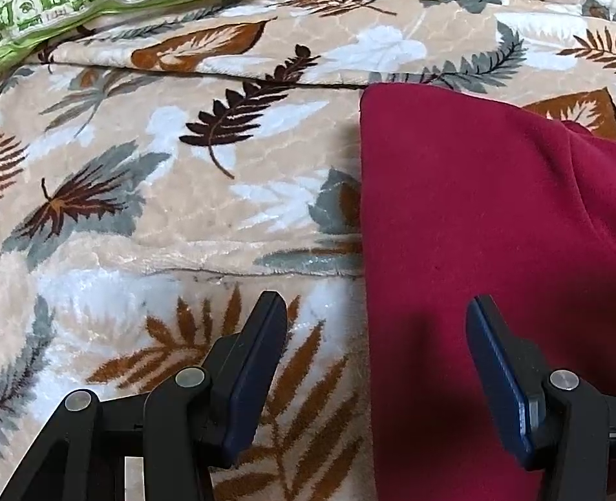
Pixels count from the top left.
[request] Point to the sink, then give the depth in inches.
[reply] Not in view.
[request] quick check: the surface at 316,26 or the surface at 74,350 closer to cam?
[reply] The surface at 74,350.
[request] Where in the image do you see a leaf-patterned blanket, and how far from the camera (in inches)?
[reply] 121,200, 11.3 in
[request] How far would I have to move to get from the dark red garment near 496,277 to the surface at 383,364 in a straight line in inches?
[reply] ~2.5 in.
